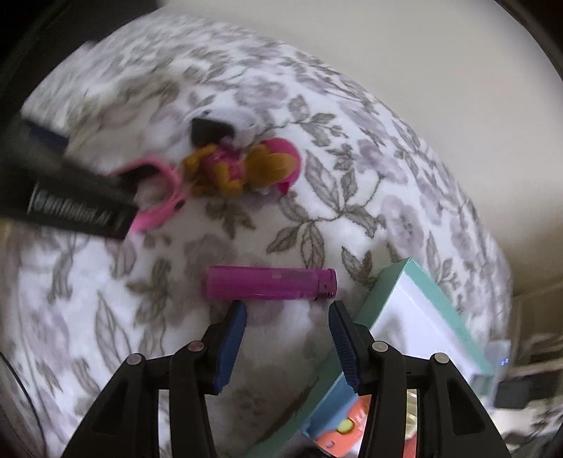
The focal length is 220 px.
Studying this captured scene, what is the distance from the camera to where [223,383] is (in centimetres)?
6.8

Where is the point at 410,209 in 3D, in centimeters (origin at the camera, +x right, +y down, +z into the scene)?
(12.9, -4.0, 19.5)

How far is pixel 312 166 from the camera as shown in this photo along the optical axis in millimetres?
172

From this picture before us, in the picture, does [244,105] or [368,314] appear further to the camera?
[244,105]

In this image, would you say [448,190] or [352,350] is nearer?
[352,350]

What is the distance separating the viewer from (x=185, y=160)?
0.389 feet

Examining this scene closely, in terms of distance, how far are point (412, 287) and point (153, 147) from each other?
23.6 cm

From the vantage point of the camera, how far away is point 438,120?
23.8 centimetres

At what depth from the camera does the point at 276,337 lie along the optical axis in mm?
122

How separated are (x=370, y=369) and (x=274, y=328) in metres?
0.069

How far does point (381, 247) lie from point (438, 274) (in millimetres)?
83

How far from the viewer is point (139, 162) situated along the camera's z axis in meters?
0.112

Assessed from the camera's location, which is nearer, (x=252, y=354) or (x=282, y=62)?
(x=252, y=354)

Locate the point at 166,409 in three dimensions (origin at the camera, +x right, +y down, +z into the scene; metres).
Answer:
(-0.071, 0.096, 0.087)

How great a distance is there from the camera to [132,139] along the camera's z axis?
0.133 metres

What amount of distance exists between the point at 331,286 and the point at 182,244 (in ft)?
0.315

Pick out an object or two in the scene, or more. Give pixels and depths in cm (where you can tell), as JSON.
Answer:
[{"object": "lighter", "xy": [271, 284], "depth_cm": 12.2}, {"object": "white watch", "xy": [225, 123], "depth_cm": 12.7}, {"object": "orange toy pack", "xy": [352, 430]}, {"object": "pink watch", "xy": [158, 197], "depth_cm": 12.7}, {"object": "teal-edged white box", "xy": [422, 317], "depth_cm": 15.5}, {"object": "toy dog", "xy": [243, 166], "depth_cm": 12.7}]

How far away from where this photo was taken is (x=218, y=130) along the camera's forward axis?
13.1 centimetres
